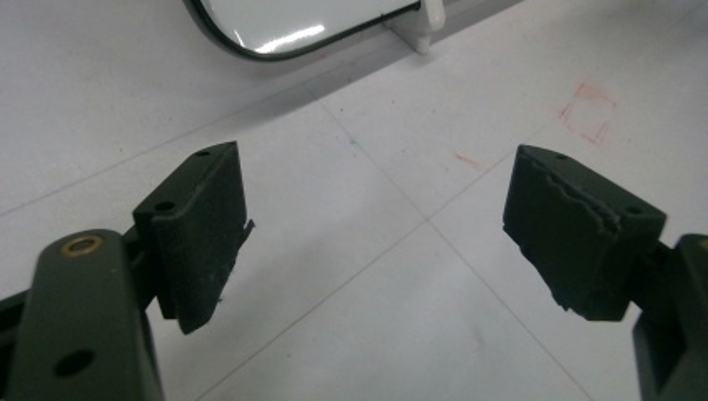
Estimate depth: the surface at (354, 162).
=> roughly 16.8 centimetres
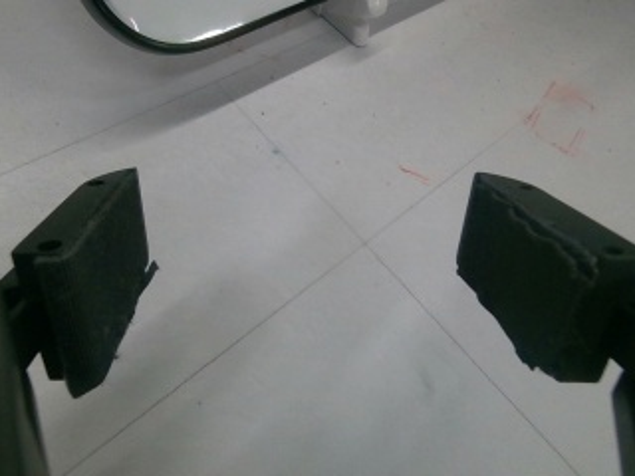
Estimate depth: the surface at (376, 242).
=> roughly 16.3 centimetres
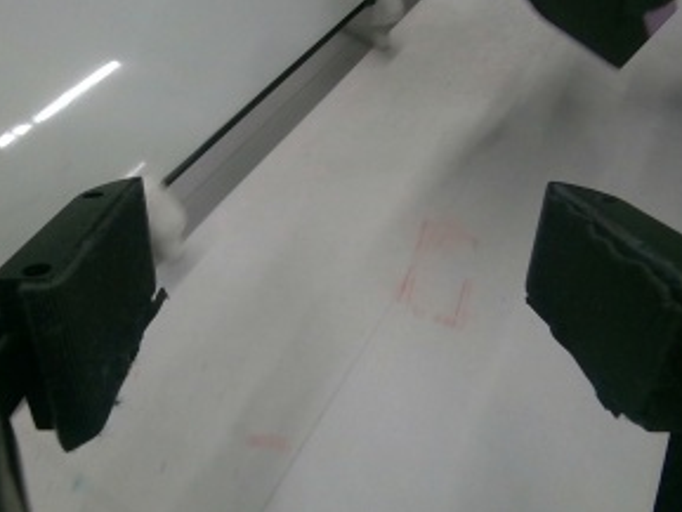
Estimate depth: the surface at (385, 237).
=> roughly 21.6 centimetres
